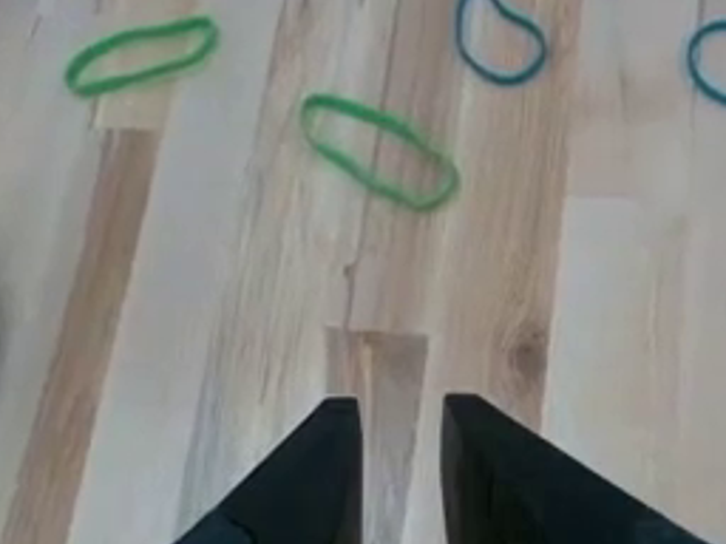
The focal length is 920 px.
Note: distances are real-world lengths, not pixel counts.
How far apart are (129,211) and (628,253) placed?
20.8 centimetres

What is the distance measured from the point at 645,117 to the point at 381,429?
15.4 cm

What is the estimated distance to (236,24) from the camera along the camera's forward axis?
417 millimetres

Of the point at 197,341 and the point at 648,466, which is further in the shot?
the point at 197,341

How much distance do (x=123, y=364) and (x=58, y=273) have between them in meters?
0.056

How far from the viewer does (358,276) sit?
1.182ft

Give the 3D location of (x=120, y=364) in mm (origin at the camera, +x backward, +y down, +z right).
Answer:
(-374, 38, -100)

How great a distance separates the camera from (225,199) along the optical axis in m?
0.387

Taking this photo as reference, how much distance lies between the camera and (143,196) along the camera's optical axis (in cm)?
39.8

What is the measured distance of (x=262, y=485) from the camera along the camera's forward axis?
0.080m

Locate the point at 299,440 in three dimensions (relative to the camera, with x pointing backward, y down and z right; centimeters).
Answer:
(-9.1, 1.7, -0.6)

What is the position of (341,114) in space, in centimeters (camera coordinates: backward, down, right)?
(-38.7, -6.6, -1.0)

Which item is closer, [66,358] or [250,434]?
[250,434]

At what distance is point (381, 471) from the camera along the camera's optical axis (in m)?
0.333

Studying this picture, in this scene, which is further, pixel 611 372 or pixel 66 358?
pixel 66 358

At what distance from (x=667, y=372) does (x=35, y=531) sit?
0.248m

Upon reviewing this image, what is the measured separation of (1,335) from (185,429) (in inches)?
3.97

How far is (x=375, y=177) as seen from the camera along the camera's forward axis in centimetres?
37.3

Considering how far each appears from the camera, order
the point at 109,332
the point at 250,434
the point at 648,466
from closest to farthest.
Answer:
the point at 648,466 → the point at 250,434 → the point at 109,332

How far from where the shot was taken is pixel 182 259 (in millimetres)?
383

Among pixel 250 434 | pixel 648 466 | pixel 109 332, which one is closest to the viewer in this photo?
pixel 648 466

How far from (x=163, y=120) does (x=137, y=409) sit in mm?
131

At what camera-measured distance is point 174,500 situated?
13.72 inches
